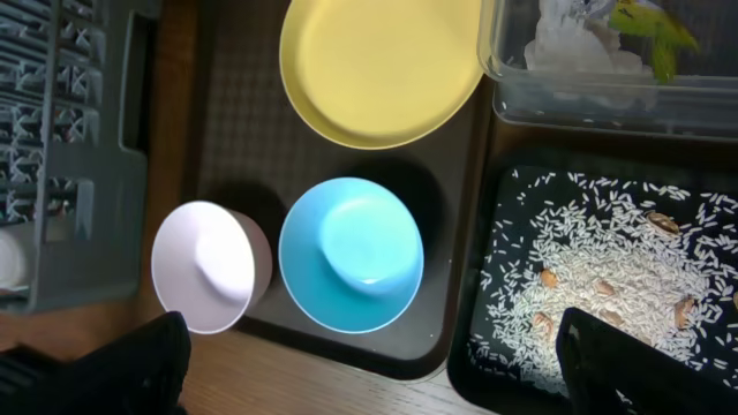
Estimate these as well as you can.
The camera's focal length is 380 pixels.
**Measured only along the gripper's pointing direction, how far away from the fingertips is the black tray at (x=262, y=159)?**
28.1 cm

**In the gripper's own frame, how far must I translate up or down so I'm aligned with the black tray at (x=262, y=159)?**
Down 4.0 cm

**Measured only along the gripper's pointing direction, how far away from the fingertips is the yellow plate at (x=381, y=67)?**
27.4 cm

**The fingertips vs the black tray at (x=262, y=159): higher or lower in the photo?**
Lower

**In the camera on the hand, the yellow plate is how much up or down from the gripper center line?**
Up 4.6 cm

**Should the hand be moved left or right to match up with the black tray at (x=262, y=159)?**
Left

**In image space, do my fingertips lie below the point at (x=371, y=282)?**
Yes

